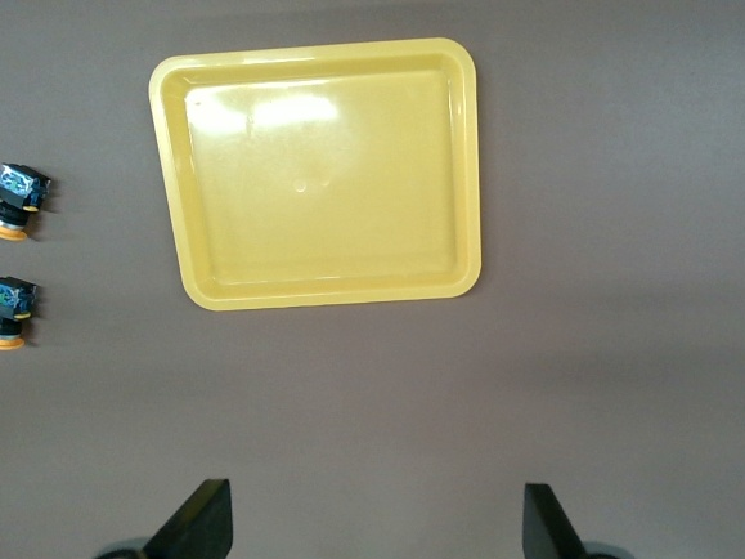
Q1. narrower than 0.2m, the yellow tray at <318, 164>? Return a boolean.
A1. False

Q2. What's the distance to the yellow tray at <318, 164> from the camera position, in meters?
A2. Roughly 0.549m.

